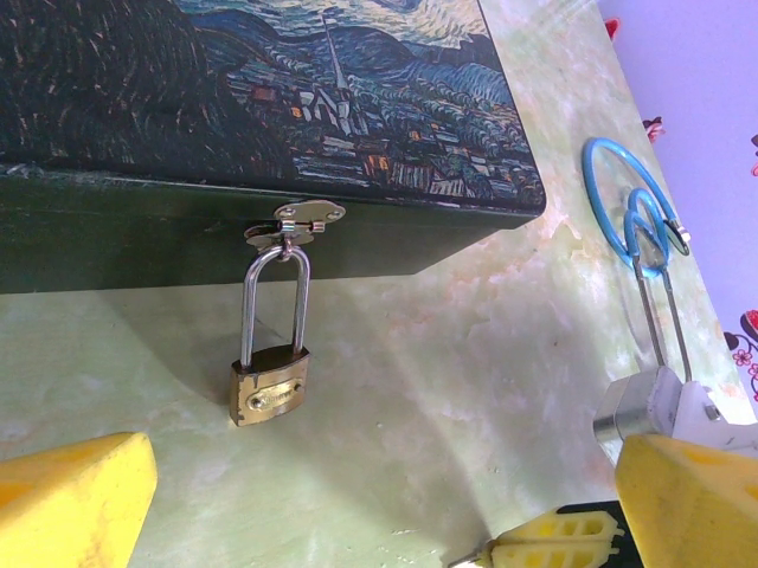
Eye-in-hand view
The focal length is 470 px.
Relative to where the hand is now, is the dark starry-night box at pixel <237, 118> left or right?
left
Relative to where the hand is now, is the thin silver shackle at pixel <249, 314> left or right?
left
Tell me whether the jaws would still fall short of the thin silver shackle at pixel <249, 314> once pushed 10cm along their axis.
no
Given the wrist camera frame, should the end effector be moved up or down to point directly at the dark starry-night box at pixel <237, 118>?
up
